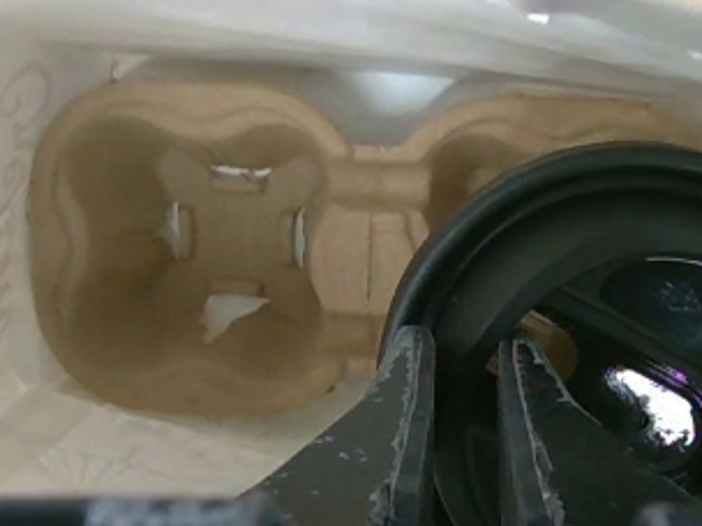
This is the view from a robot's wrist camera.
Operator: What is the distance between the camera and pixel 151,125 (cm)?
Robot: 26.1 centimeters
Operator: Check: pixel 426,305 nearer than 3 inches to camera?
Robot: no
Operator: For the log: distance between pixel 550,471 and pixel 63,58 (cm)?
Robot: 21.9 centimeters
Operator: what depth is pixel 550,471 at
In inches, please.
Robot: 3.3 inches
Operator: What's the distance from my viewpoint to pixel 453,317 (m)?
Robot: 0.147 meters
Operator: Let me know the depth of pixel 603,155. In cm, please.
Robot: 14.3 centimeters
